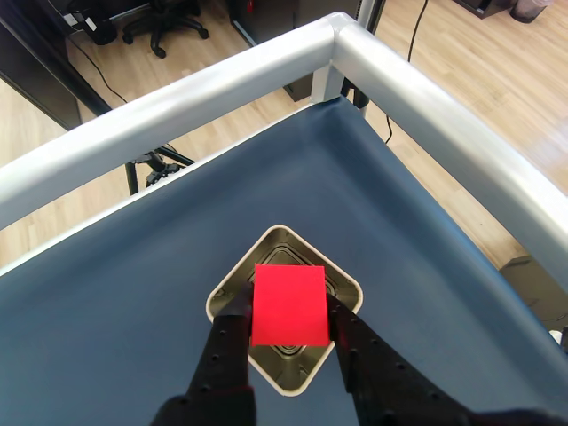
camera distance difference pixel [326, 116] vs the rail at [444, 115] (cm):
8.7
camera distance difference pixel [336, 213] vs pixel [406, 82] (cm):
5.3
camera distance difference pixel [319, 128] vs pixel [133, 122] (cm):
7.3
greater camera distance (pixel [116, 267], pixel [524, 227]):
pixel [116, 267]
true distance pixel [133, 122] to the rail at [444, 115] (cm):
22.5
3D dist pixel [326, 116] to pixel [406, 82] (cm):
9.0
